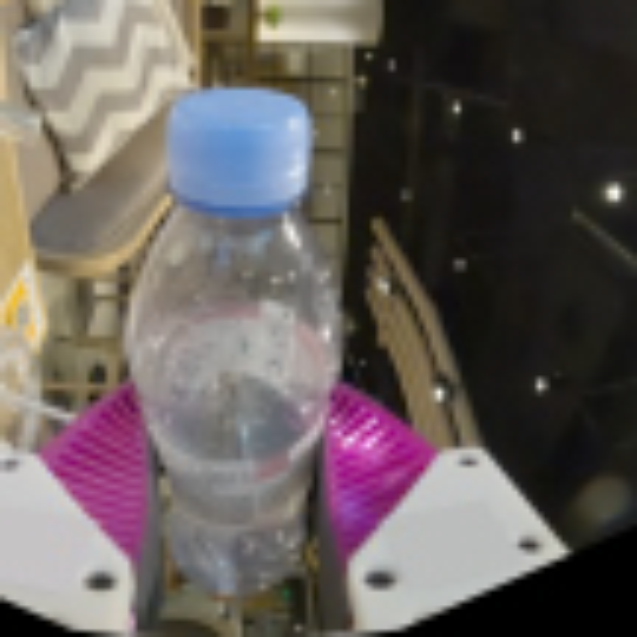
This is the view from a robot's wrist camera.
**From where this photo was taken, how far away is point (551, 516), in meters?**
roughly 3.153 meters

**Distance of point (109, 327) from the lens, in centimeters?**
roughly 365.7 centimeters

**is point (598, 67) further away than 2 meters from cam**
yes

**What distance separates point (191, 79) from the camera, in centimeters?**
roughly 123.5 centimeters

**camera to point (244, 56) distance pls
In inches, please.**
roughly 182.4 inches

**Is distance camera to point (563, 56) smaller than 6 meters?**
yes

